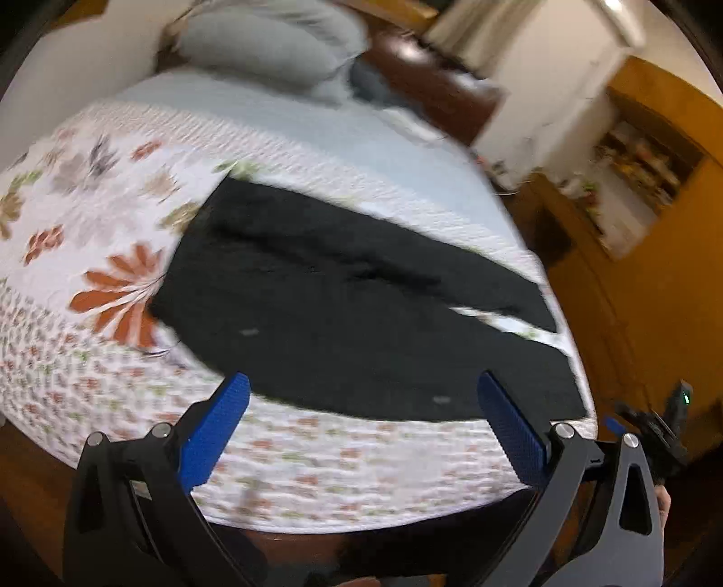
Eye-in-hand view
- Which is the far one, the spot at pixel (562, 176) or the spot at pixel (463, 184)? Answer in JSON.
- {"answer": "spot at pixel (562, 176)"}
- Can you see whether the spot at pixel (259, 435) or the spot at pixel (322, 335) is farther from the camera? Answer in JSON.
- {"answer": "spot at pixel (322, 335)"}
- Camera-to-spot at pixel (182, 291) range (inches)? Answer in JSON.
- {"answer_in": 10.7}
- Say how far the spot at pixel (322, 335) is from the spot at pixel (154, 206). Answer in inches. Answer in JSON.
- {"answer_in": 13.3}
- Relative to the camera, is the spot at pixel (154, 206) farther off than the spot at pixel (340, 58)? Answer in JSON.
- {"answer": false}
